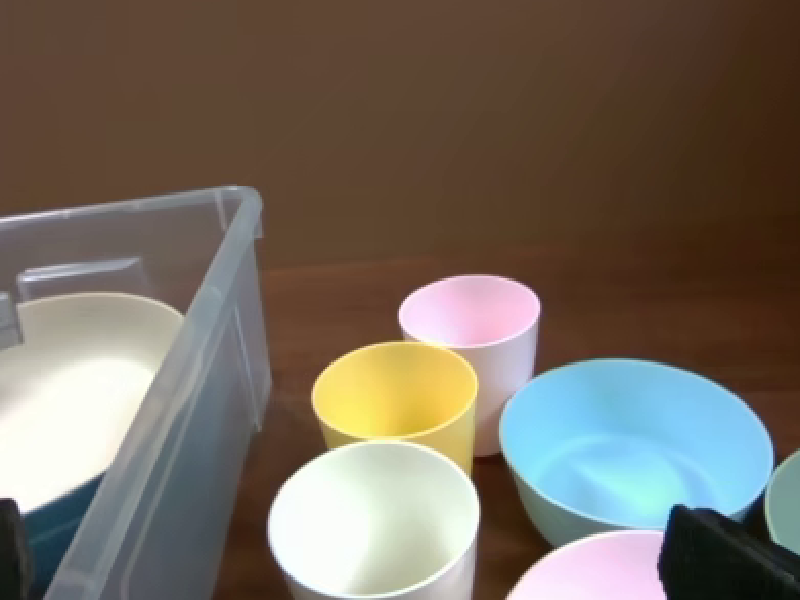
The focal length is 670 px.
[INFO] remaining fingertip advance to the blue bowl seen at <635, 439>: 0.225 meters
[INFO] gripper advance to level with the container seen at <160, 248>: 0.356 meters
[INFO] lateral correction for the container seen at <160, 248>: Left
[INFO] the blue bowl seen at <635, 439> side relative to gripper (left/right): Right
